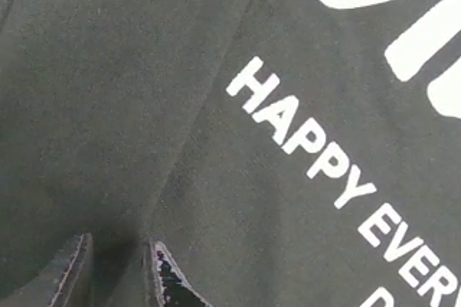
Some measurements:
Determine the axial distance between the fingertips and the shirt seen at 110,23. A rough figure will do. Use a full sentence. In the gripper's forward direction, the gap from the tips to the shirt seen at 110,23 measures 4 cm.
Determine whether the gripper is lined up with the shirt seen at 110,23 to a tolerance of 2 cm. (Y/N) N
